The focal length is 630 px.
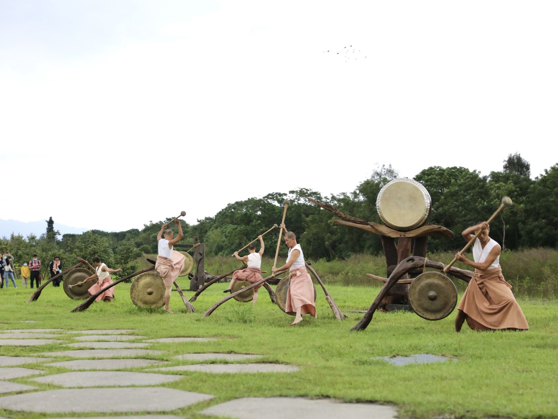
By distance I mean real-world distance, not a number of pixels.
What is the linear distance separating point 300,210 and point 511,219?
71.6ft

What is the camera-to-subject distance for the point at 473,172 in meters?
43.5

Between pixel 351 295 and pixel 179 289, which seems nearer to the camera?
pixel 179 289

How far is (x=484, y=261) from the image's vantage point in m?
9.51

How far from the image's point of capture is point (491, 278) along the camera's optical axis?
956cm

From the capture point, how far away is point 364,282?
3088 cm

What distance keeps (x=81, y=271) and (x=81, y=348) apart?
36.2 feet

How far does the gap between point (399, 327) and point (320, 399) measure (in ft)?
20.0

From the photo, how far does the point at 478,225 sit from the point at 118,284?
22.0 metres

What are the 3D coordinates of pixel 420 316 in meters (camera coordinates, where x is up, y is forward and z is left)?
(-1.72, 10.22, -2.28)

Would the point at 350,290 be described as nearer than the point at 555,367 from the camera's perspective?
No

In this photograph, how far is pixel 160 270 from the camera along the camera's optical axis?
1374cm

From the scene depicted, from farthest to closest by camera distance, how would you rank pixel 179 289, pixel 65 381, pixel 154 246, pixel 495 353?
pixel 154 246 > pixel 179 289 > pixel 495 353 > pixel 65 381

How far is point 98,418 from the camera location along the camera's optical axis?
13.3 ft

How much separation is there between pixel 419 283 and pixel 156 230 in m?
68.3

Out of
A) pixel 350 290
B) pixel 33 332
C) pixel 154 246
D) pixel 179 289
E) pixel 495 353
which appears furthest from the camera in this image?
pixel 154 246

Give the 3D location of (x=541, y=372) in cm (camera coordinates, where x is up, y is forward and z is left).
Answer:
(-151, 590, -245)

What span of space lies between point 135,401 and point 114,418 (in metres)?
0.41

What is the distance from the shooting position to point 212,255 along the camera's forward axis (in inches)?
2221

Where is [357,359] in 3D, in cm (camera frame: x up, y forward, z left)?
(-157, 667, -82)

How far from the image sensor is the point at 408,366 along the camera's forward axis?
20.2 feet

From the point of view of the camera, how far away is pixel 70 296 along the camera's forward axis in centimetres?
1816
